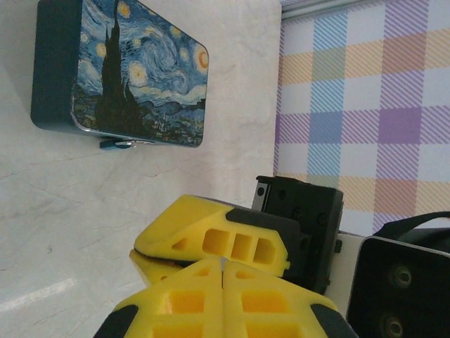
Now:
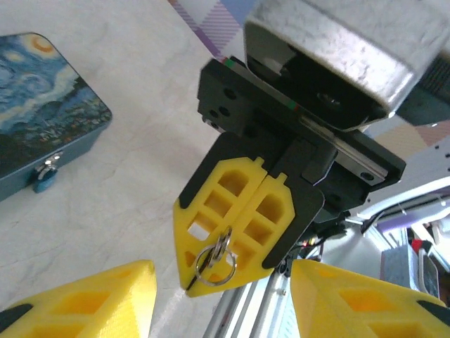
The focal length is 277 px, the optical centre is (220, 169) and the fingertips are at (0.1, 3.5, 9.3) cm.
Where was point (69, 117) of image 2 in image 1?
[178, 123]
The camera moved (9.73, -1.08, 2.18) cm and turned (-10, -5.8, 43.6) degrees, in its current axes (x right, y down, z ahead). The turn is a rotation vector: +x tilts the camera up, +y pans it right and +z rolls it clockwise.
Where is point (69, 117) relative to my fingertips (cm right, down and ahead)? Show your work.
Same point in image 1: (178, 123)
Lens distortion: small
With the camera's turn undone = (178, 123) rotated by (10, 5.8, -43.6) degrees = (165, 110)
Shift in x = 165 − 69 = 96 px
Pixels from centre = 165 − 220 = -55 px
Depth = (focal length × move right − pixels from centre × move ahead) ÷ shift = (277 × 9.73 − (-55) × 2.18) ÷ 96 = (2695.21 − (-119.9)) ÷ 96 = 2815.11 ÷ 96 = 29.3 cm
Right of the camera ≈ -16.1 cm
Down from the camera ≈ -5.6 cm
Offset = (right, down, depth) − fingertips = (-16.1, -5.6, 29.3) − (0.1, 3.5, 9.3) = (-16.2, -9.1, 20.0) cm
If I closed now, would that point be between the fingertips? no
